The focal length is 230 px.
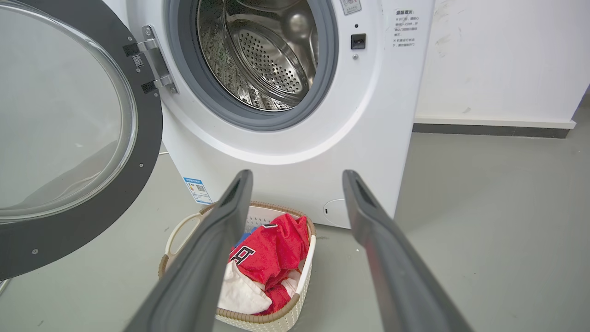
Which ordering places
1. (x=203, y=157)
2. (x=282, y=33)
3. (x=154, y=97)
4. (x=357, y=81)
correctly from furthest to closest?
(x=282, y=33), (x=203, y=157), (x=154, y=97), (x=357, y=81)

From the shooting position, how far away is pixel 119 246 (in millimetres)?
718

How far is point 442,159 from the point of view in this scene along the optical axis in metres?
0.842

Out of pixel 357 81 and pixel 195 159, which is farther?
pixel 195 159

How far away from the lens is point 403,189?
29.55 inches

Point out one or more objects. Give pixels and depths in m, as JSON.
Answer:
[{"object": "white wall", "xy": [497, 59], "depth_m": 0.767}]

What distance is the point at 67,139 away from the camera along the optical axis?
1.358 feet

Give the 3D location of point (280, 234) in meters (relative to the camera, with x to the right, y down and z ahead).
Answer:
(-0.027, 0.156, 0.501)

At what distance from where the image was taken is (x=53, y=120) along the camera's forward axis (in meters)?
0.389

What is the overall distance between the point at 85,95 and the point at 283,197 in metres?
0.469

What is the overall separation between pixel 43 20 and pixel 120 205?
0.353m

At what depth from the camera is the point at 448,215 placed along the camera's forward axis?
0.647 metres

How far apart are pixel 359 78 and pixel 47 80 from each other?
1.732 ft

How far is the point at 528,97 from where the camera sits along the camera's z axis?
79.9cm

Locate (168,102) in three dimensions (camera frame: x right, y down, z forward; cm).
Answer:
(-30.1, -15.1, 55.0)

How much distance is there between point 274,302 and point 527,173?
2.964ft

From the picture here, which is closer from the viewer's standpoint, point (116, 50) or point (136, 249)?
point (116, 50)

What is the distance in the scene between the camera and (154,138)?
20.49 inches
